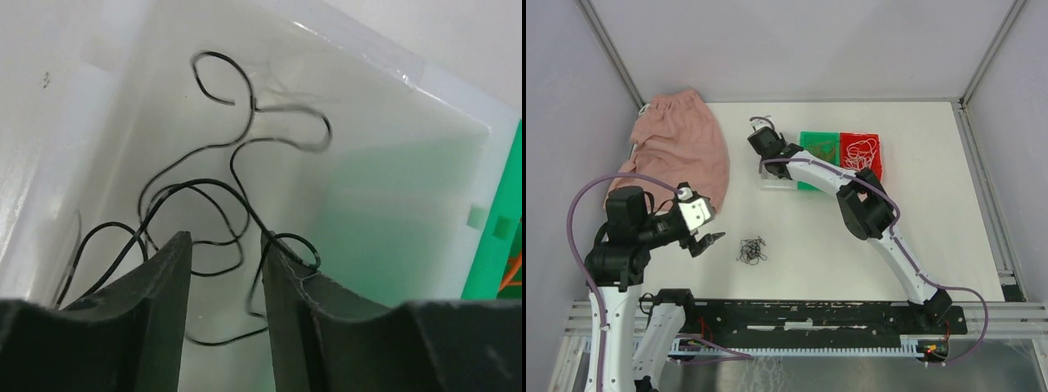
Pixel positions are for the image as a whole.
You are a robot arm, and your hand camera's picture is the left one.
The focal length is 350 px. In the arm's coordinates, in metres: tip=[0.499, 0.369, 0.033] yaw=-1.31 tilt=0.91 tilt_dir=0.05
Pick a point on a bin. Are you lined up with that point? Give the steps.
Bin: at (406, 163)
Spot straight below the gripper: (218, 233)
Error right in the image ≈ 0.055 m
Error up in the image ≈ 0.029 m
Image right, in the arm's axes = (cos(yaw), sin(yaw)) = (cos(-1.31), sin(-1.31)) = (0.258, -0.966)
Image up, in the arm's axes = (-sin(yaw), cos(yaw)) = (0.966, 0.258)
Move = error right × image right + error up × image up = 0.055 × (0.258, -0.966) + 0.029 × (0.966, 0.258) = (0.042, -0.046) m
Goal = tip + move = (0.499, 0.369) + (0.042, -0.046) = (0.541, 0.323) m
Length of the move = √(0.042² + (-0.046)²) = 0.062 m
Lined up (within 0.02 m)? 0.062 ≥ 0.02, so no
